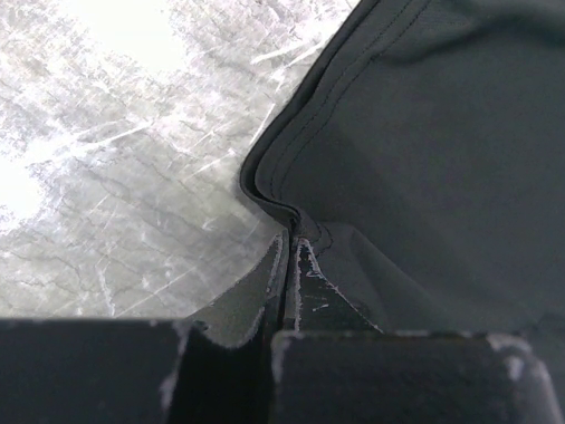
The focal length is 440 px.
Input: Is pixel (414, 248) in front of pixel (235, 160), as seen from the camera?
Output: No
Input: Is pixel (419, 96) in front of pixel (86, 124), as seen from the camera?
Output: No
Input: If you measured straight from pixel (86, 124) to pixel (235, 160) with a ruler, what would you get? No need to be exact.
Output: Approx. 6 cm
Input: Depth estimate for pixel (392, 102), please. No need to be exact.
Output: Approx. 21 cm
Input: Find the depth of pixel (209, 292). No need to be exact.
Output: Approx. 20 cm
